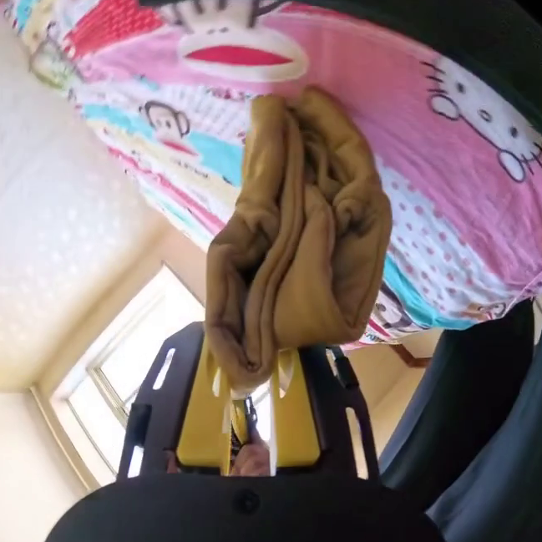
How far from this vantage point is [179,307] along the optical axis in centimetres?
186.5

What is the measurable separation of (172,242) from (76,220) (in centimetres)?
79.6

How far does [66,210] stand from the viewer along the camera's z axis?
103.2cm

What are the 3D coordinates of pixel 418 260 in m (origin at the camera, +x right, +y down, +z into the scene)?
(0.147, -0.016, 0.213)

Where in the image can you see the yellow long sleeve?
[303,239]

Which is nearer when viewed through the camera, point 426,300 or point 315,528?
point 315,528

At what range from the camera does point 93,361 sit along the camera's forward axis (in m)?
1.624

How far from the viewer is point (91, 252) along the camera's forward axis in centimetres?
135.5

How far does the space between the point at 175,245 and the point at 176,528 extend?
1.951 meters

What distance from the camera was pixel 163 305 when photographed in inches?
73.92

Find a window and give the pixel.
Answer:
(113, 379)

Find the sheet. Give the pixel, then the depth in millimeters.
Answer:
(430,189), 155 millimeters

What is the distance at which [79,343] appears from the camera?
4.964 ft

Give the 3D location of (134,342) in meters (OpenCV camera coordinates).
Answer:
(-1.200, 0.587, 1.754)

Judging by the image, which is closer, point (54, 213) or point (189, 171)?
point (189, 171)

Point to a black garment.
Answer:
[530,448]

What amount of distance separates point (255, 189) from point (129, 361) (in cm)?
215.9

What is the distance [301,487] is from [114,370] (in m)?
2.285

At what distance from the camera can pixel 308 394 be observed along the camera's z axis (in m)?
0.071

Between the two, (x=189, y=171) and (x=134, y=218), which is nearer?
(x=189, y=171)

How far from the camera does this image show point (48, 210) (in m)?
0.922
